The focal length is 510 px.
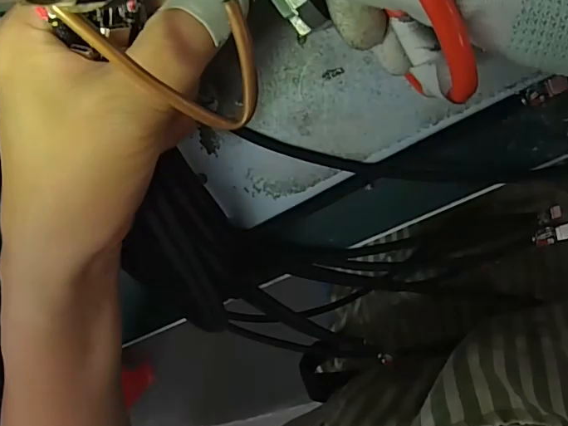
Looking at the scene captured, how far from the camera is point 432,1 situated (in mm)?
104

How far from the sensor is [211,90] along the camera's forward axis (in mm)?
208

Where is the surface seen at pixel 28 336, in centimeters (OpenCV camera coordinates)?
(-9.4, 4.3, 16.8)

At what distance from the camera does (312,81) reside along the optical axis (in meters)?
0.196

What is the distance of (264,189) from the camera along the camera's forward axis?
0.721ft

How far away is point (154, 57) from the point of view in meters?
0.132

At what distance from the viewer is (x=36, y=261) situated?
0.152 metres

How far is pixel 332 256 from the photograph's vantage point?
9.61 inches

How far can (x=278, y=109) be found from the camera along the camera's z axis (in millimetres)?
204

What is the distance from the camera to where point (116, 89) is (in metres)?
0.132
